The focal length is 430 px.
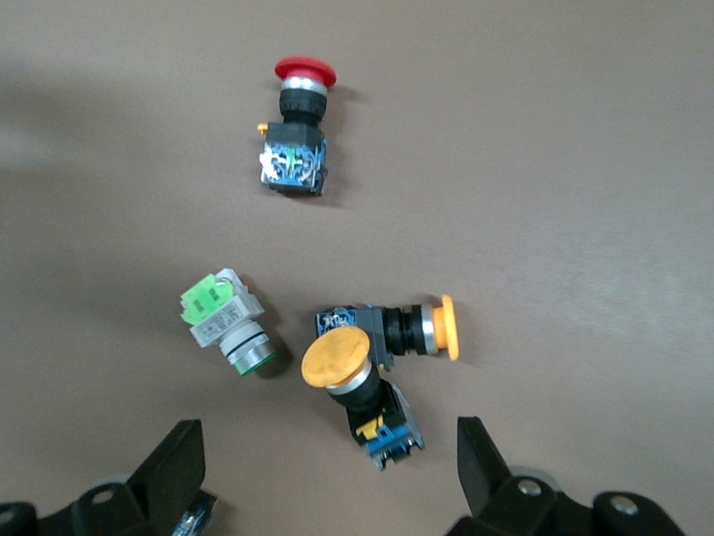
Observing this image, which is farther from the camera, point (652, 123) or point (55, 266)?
point (55, 266)

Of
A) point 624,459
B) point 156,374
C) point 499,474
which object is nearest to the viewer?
point 499,474

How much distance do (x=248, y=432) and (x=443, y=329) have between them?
0.14m

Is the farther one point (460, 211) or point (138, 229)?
point (138, 229)

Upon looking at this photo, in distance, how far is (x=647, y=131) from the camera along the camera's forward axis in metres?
0.26

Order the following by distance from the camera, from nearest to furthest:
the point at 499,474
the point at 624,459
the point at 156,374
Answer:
1. the point at 499,474
2. the point at 624,459
3. the point at 156,374

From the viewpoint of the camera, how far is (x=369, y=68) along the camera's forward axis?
0.28 m

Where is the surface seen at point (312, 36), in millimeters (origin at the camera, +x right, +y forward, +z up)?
(-31, 290, 158)

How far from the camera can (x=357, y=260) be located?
0.28 m

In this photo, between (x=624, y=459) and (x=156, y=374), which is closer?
(x=624, y=459)

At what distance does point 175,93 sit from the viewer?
29.9cm

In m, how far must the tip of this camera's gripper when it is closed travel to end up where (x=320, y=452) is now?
0.12

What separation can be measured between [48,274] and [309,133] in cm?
21.3

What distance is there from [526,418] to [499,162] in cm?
15.8

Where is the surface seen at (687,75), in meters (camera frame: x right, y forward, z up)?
(0.200, 0.260, 0.118)

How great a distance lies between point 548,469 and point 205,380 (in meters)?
0.22

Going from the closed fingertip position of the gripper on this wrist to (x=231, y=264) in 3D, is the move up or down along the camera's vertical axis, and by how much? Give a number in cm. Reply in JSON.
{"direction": "up", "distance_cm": 6.4}

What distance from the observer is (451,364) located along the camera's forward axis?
0.878 ft

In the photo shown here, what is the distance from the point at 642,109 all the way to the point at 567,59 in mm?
55

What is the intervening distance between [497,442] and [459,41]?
0.835ft

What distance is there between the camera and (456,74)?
27.7cm

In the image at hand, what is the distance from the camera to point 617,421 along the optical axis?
0.833ft

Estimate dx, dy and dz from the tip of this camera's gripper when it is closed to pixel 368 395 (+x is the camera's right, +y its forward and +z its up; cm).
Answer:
(1.6, 5.9, -0.5)

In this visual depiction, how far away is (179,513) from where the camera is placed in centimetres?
12.8

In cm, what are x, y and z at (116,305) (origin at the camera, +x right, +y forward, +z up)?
(-16.7, 29.5, -2.5)

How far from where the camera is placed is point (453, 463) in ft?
0.87

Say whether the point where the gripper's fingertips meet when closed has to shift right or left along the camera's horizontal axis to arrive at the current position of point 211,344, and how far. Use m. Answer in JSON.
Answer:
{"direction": "left", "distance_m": 0.078}
